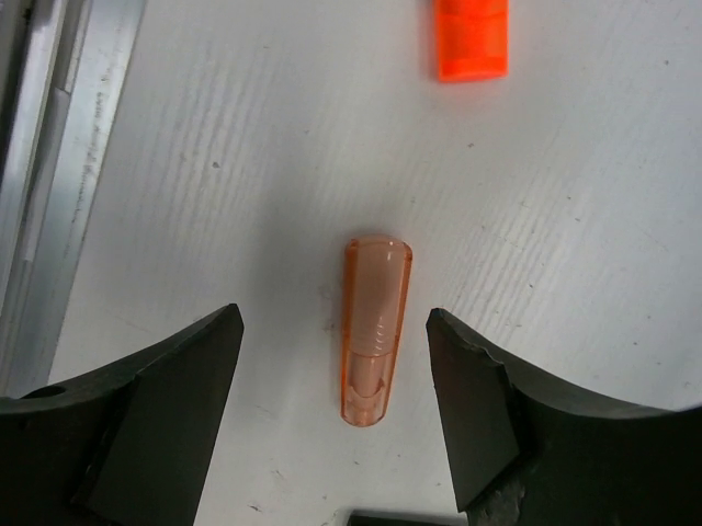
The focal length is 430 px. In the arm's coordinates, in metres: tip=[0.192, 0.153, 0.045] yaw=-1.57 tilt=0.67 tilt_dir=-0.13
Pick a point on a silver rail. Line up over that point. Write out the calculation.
Silver rail: at (55, 144)
Spot straight below the gripper: (328, 290)
Offset right in the picture ≈ -0.103 m
Offset up in the picture ≈ 0.060 m
Picture right, in the arm's axes = (cos(yaw), sin(yaw)) = (cos(-1.57), sin(-1.57)) = (0.001, -1.000)
Picture up, in the arm's axes = (-sin(yaw), cos(yaw)) = (1.000, 0.001)
Move = offset right × picture right + offset up × picture up = -0.103 × (0.001, -1.000) + 0.060 × (1.000, 0.001) = (0.060, 0.103) m
Goal = tip + move = (0.192, 0.153) + (0.060, 0.103) = (0.252, 0.256) m
Distance to move = √(0.060² + 0.103²) = 0.119 m
Lined up to begin with (within 0.02 m)? 0.119 ≥ 0.02, so no
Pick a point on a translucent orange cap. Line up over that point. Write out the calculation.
Translucent orange cap: at (375, 341)
Spot straight below the gripper: (328, 290)
Offset right in the picture ≈ 0.019 m
Offset up in the picture ≈ -0.019 m
Picture right, in the arm's axes = (cos(yaw), sin(yaw)) = (cos(-1.57), sin(-1.57)) = (0.001, -1.000)
Picture up, in the arm's axes = (-sin(yaw), cos(yaw)) = (1.000, 0.001)
Move = offset right × picture right + offset up × picture up = 0.019 × (0.001, -1.000) + (-0.019) × (1.000, 0.001) = (-0.019, -0.019) m
Goal = tip + move = (0.192, 0.153) + (-0.019, -0.019) = (0.173, 0.134) m
Distance to move = √((-0.019)² + (-0.019)²) = 0.027 m
Lined up to begin with (within 0.02 m)? 0.027 ≥ 0.02, so no
